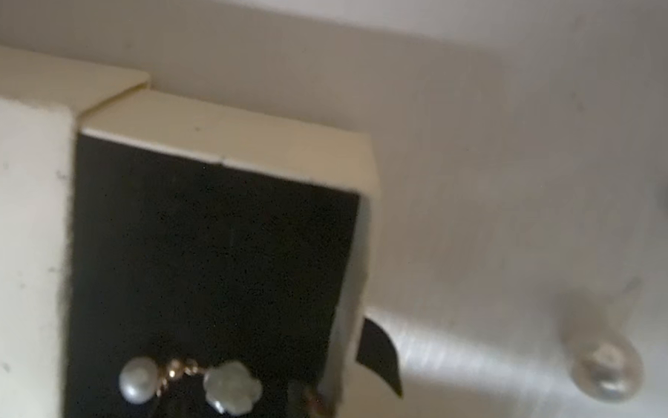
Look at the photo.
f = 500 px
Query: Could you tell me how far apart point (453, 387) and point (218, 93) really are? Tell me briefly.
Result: Best guess: 84 mm.
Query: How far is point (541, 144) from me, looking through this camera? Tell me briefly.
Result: Close to 112 mm.
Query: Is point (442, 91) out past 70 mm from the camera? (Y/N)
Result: Y
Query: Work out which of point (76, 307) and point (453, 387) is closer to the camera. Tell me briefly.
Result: The closer one is point (76, 307).
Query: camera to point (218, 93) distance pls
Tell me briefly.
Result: I'd say 107 mm.
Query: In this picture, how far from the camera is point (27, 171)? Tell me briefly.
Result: 76 mm from the camera.
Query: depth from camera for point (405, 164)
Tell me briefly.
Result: That's 114 mm.
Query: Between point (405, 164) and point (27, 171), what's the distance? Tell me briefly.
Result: Close to 76 mm.
